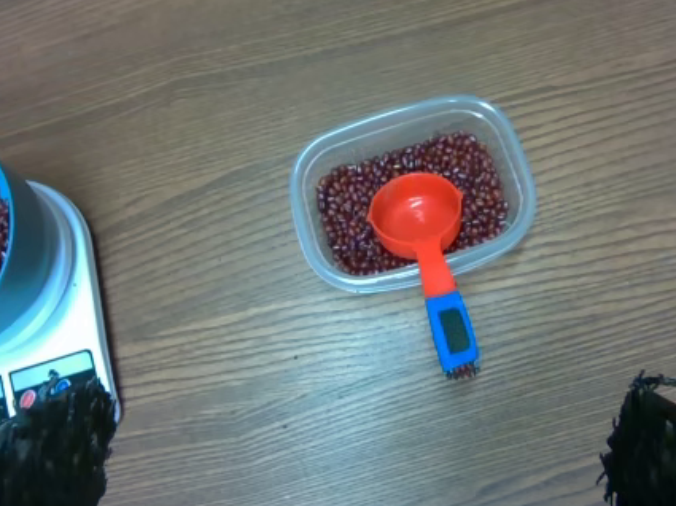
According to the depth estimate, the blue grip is 0.31 meters from the camera.
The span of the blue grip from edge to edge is 0.02 meters.
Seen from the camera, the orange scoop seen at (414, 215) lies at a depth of 0.38 meters.
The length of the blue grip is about 0.04 meters.
